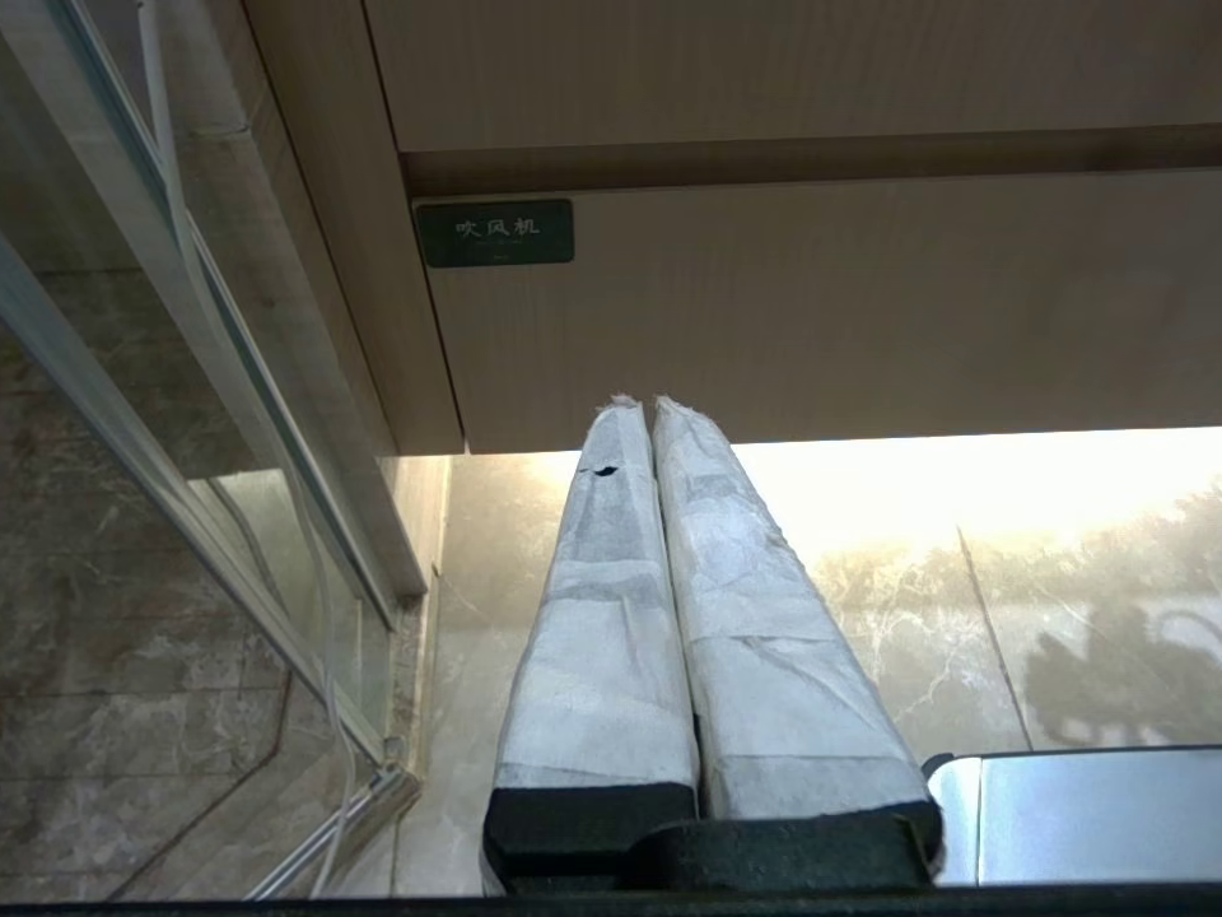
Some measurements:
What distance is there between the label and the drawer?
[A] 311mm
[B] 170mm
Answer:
[A]
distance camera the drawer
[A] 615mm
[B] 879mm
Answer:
[A]
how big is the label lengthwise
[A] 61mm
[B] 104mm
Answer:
[B]
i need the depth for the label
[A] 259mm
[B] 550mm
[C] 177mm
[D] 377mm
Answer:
[B]
